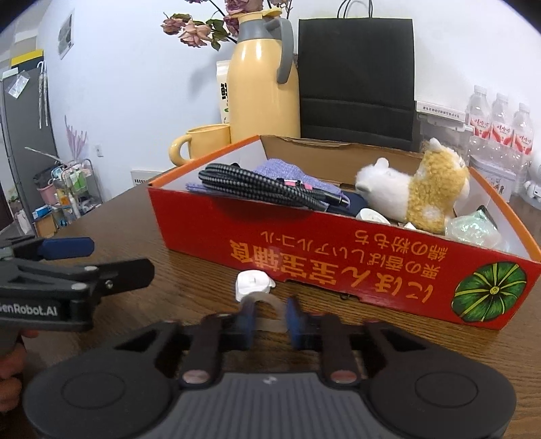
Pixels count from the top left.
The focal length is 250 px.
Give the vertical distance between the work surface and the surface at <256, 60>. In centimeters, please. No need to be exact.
around 20 centimetres
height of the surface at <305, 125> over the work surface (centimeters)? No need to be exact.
around 5 centimetres
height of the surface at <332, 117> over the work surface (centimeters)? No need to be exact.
around 8 centimetres
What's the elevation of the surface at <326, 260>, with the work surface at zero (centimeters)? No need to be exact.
around 3 centimetres
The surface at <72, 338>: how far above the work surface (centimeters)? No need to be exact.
around 0 centimetres
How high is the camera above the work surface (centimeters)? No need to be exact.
around 14 centimetres
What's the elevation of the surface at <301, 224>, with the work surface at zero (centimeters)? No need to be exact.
around 6 centimetres
